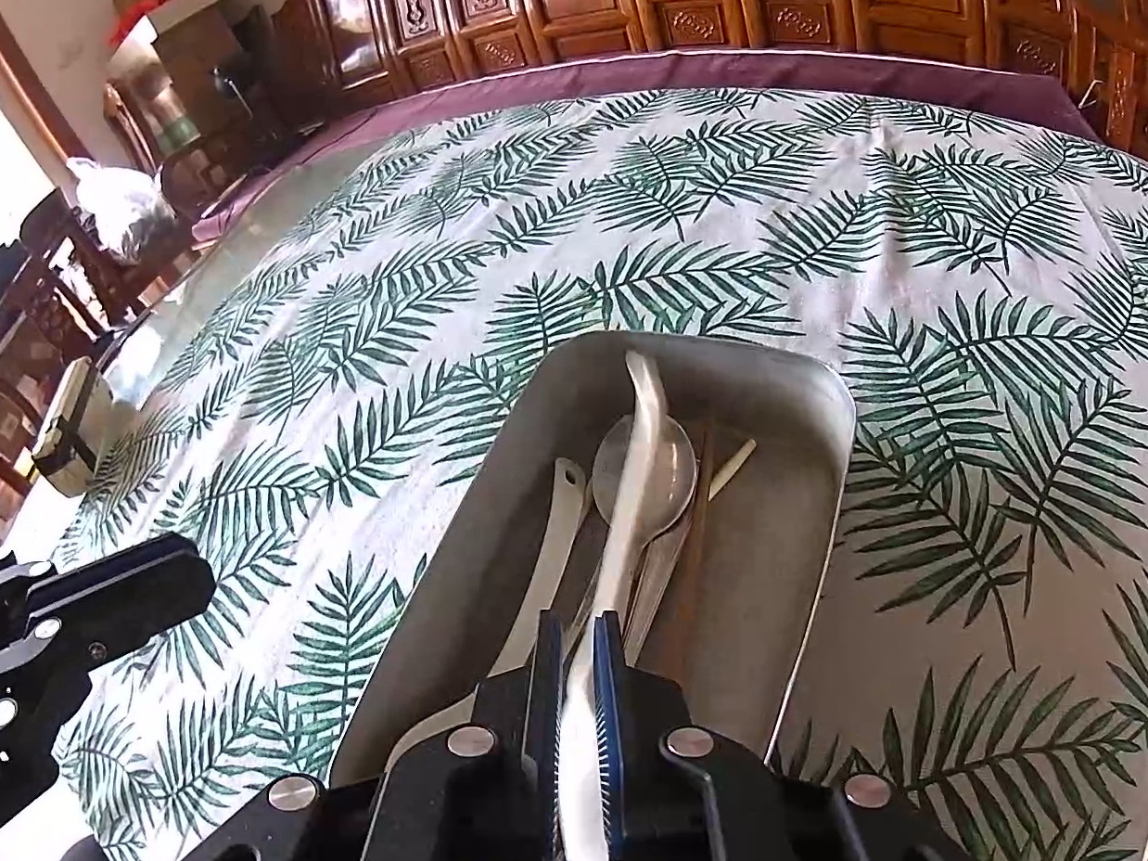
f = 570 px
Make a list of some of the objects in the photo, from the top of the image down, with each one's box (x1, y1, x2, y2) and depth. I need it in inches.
- wooden chair: [158, 119, 271, 225], 48.0 in
- metal spoon: [563, 415, 698, 656], 8.5 in
- wooden chopstick: [644, 418, 718, 683], 7.9 in

